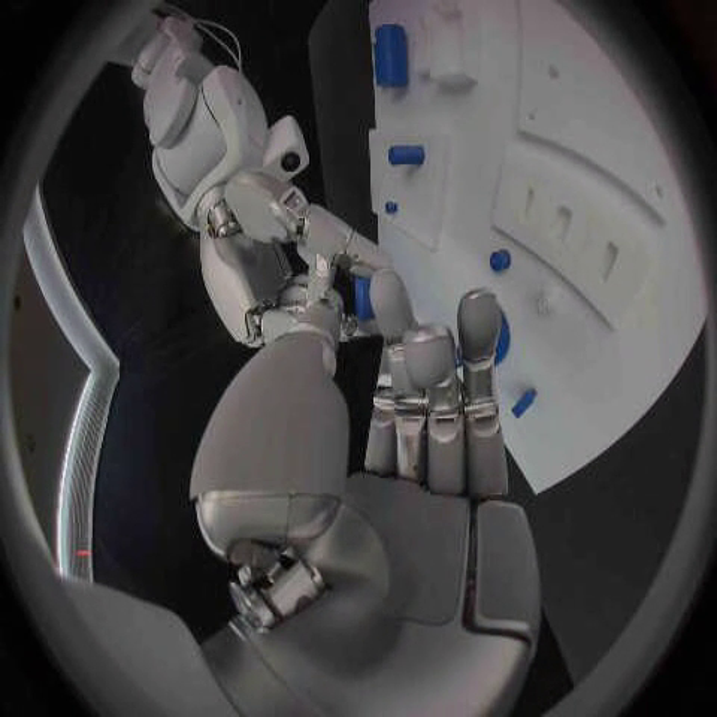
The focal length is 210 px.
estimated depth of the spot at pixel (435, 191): 16 cm
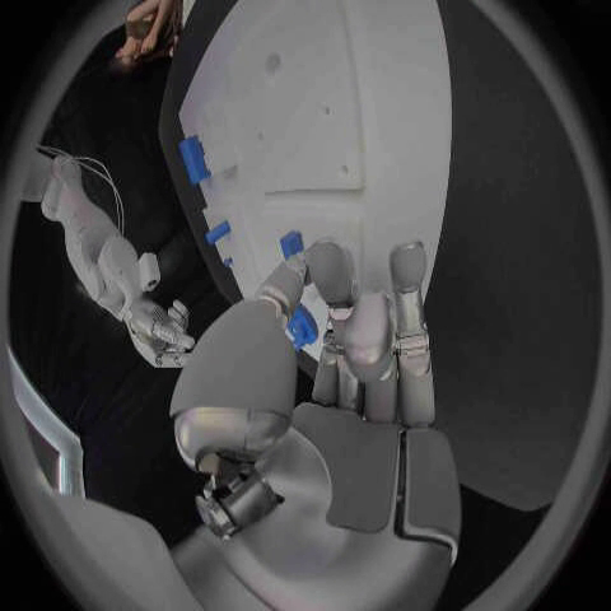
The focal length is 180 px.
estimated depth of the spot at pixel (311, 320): 22 cm
